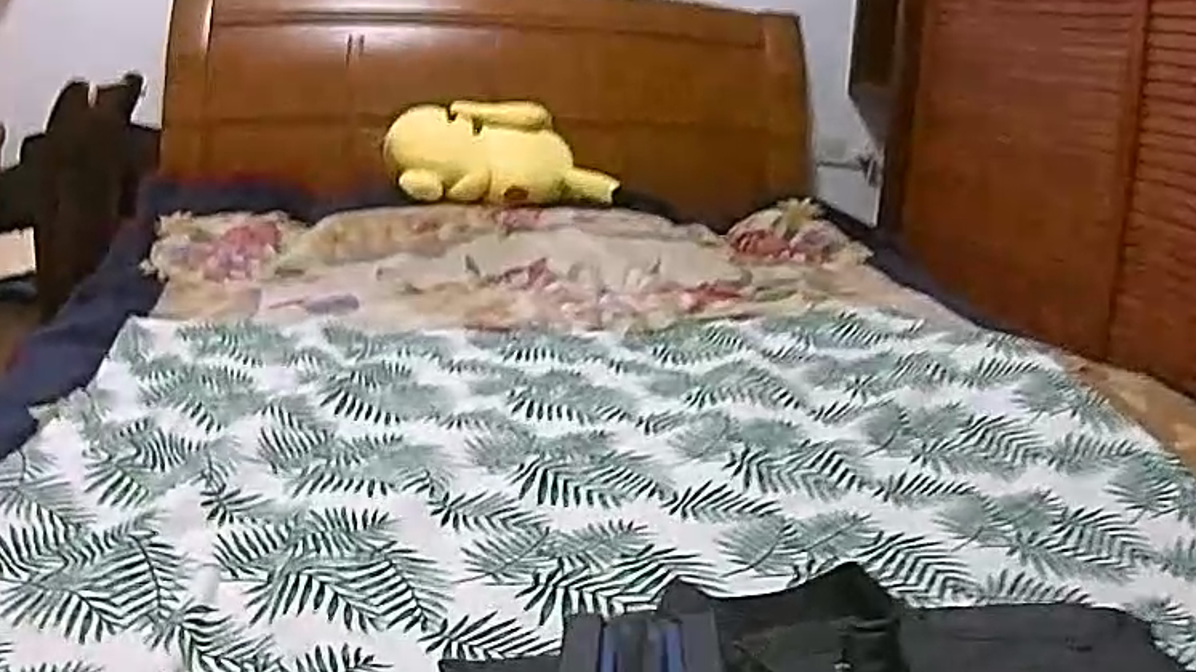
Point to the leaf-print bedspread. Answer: (333, 511)
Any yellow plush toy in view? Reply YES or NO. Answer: YES
